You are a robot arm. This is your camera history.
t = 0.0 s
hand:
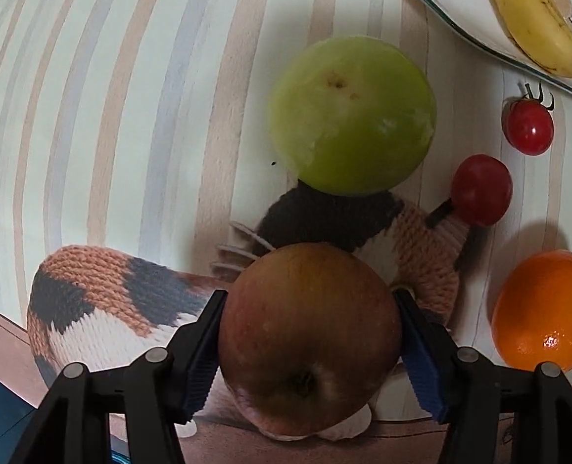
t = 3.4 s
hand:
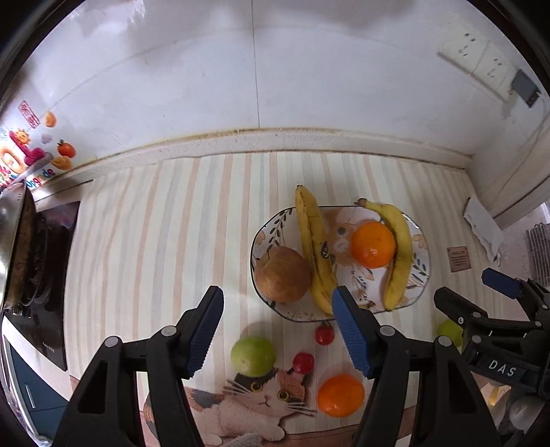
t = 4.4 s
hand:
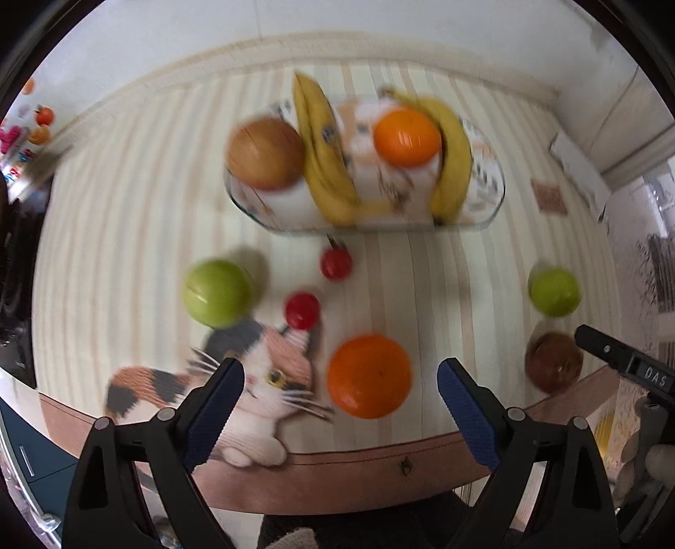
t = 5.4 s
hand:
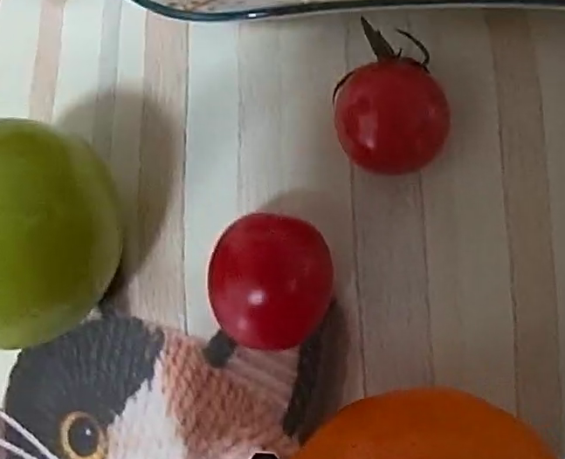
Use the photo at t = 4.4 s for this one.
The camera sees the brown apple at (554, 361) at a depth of 17.5 cm.
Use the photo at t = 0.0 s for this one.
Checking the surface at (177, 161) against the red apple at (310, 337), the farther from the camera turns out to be the surface at (177, 161).
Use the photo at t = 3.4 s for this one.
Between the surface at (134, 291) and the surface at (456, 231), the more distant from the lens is the surface at (456, 231).
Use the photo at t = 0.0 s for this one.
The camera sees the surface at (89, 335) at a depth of 14.4 cm.
